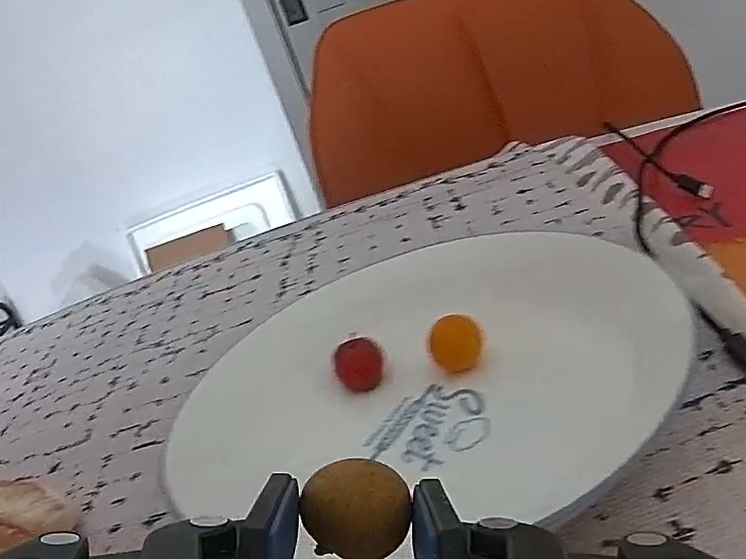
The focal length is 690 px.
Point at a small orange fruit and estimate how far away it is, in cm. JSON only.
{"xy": [455, 340], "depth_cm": 29.0}
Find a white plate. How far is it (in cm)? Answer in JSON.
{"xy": [588, 332], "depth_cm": 27.2}
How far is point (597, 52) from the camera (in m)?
0.764
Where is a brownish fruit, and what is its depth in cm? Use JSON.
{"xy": [352, 503], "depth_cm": 12.5}
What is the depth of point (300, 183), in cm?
180.4
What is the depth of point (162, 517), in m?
0.283
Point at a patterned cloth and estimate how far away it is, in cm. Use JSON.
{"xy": [76, 399], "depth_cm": 41.3}
